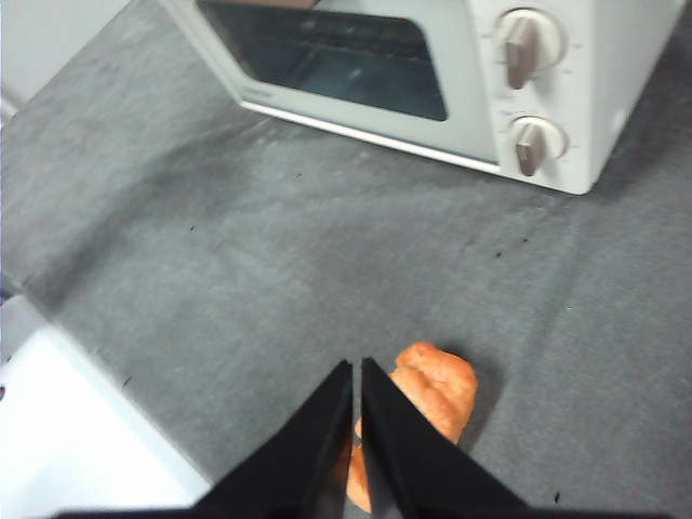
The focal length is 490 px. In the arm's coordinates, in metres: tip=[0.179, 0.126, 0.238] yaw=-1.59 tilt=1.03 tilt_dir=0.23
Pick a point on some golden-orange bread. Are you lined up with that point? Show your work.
Golden-orange bread: pixel (357, 486)
Where the gripper would land if lowered straight down: (490, 507)
Offset right in the picture ≈ -0.071 m
Offset up in the picture ≈ 0.010 m
Picture right, in the arm's axes = (cos(yaw), sin(yaw)) = (cos(-1.59), sin(-1.59)) = (-0.019, -1.000)
Picture up, in the arm's axes = (-sin(yaw), cos(yaw)) = (1.000, -0.019)
Move = offset right · picture right + offset up · picture up = -0.071 · (-0.019, -1.000) + 0.010 · (1.000, -0.019) = (0.011, 0.071) m
New position = tip + move = (0.179, 0.126) + (0.011, 0.071) = (0.190, 0.197) m
Distance to move = √(0.011² + 0.071²) = 0.072 m
Lined up (within 0.02 m)? 0.072 ≥ 0.02, so no
